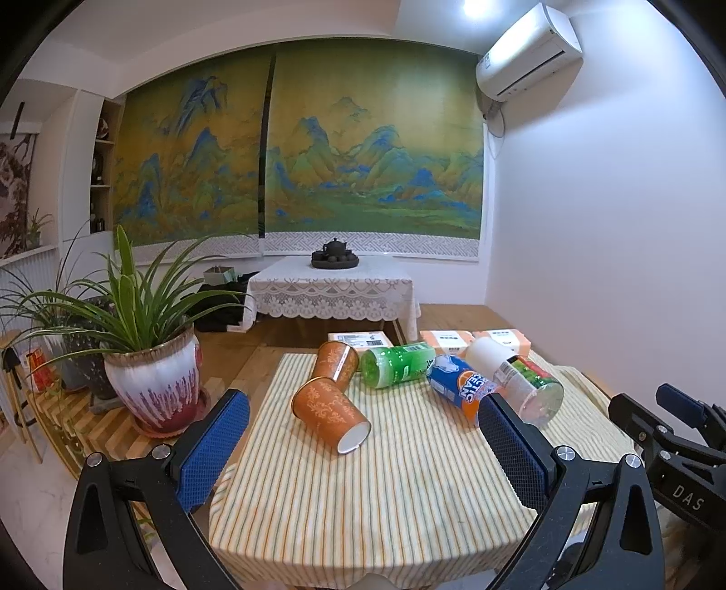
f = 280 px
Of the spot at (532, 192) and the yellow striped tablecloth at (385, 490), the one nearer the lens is the yellow striped tablecloth at (385, 490).
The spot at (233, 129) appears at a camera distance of 1.47m.
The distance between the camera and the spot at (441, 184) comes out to 1.68m.
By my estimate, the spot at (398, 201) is 1.72m from the camera.
